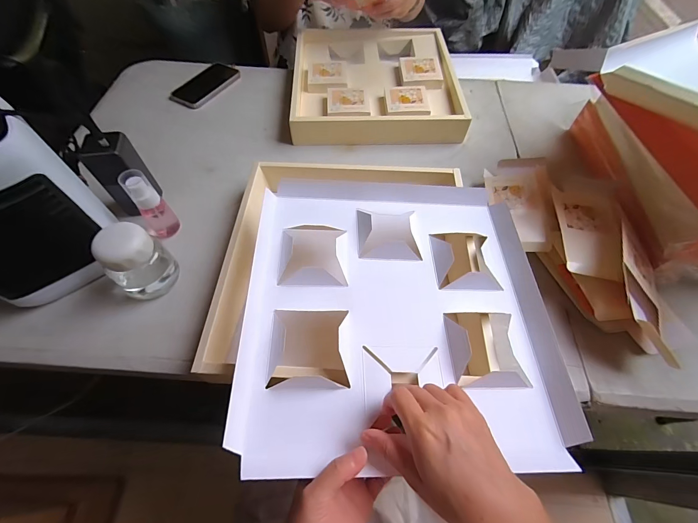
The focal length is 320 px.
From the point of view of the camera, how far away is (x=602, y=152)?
57.9cm

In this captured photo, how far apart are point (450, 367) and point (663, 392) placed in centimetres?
30.0

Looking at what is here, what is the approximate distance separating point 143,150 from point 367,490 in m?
0.68

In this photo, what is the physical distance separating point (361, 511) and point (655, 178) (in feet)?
1.88

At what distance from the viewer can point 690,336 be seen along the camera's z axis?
44.6 cm

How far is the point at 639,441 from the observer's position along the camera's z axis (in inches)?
41.27

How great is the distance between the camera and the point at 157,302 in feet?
1.48

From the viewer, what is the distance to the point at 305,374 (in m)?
0.34

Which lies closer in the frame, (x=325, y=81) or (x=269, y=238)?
(x=269, y=238)

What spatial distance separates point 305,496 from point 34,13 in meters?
2.06

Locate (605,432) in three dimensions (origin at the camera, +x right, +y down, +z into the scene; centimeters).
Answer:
(88.0, 58.7, 108.0)

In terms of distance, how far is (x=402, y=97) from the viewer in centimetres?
64.5

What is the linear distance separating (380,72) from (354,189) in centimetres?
39.9

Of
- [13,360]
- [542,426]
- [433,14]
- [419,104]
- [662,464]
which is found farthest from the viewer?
[433,14]

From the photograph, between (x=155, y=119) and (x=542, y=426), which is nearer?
(x=542, y=426)

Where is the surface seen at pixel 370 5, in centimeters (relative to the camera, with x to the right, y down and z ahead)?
(5.0, -59.1, 72.8)

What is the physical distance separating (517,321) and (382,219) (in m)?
0.21

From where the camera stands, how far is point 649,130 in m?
0.44

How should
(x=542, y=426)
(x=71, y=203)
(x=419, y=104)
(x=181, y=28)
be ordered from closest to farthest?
(x=542, y=426) < (x=71, y=203) < (x=419, y=104) < (x=181, y=28)

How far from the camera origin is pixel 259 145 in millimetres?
652

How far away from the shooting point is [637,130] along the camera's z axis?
46.1 cm

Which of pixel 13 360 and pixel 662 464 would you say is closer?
pixel 13 360

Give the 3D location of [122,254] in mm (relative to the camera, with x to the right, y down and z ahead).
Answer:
(-276, -8, 384)
